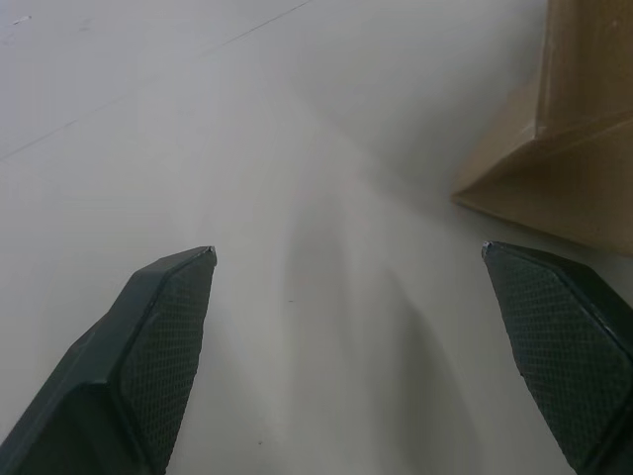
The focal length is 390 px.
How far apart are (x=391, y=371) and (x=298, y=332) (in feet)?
0.105

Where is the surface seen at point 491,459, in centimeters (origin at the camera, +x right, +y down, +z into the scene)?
(4.4, 5.7, 9.9)

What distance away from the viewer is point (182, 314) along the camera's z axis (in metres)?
0.077

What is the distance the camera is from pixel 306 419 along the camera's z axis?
11.3 centimetres

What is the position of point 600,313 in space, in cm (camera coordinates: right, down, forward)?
(4.5, 1.2, 6.2)

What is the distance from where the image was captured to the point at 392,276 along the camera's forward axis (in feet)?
0.450

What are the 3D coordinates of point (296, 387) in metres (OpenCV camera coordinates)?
(-0.007, 0.045, 0.118)

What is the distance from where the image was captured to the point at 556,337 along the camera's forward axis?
0.233ft

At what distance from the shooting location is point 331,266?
14.2cm

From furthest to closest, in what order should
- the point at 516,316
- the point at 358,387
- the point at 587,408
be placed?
the point at 358,387 → the point at 516,316 → the point at 587,408

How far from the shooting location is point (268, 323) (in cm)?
13.1

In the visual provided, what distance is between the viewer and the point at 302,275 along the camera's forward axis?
141 millimetres

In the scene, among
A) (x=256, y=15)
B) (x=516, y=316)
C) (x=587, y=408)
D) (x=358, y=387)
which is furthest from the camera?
(x=256, y=15)

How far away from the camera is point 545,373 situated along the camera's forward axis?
0.074 m

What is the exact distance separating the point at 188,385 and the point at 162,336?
0.051 ft

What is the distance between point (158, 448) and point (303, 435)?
5.4cm

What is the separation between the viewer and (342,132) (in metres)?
0.183

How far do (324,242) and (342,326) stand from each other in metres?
0.034

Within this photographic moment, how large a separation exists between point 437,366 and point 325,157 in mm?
99

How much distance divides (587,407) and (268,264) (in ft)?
0.343

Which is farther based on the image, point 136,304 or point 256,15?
point 256,15

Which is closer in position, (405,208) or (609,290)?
(609,290)

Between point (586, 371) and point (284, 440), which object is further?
point (284, 440)
